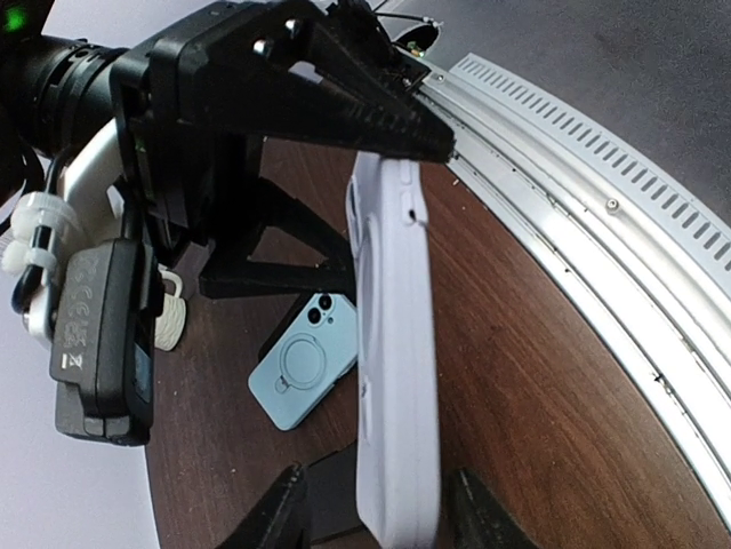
In camera coordinates, the surface at column 255, row 20 has a depth of eighty-six millimetres.
The depth gap between the surface at column 276, row 533 and the farther surface at column 129, row 164 is forty-seven millimetres.
Measured from the camera, the surface at column 685, row 117 is two hundred twenty-eight millimetres away.
Judging by eye, the surface at column 392, row 193 is one hundred two millimetres from the camera.
The vector from the surface at column 129, row 164 to the surface at column 255, row 20 has a length of sixty-three millimetres.
